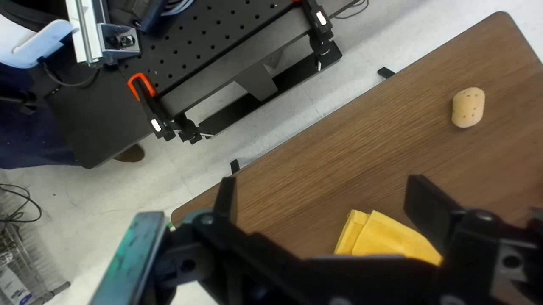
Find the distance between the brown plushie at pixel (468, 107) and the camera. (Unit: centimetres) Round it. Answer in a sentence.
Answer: The estimated depth of the brown plushie at pixel (468, 107) from the camera is 45 centimetres.
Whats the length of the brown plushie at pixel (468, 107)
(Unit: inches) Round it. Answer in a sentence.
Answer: At its longest, the brown plushie at pixel (468, 107) measures roughly 2 inches.
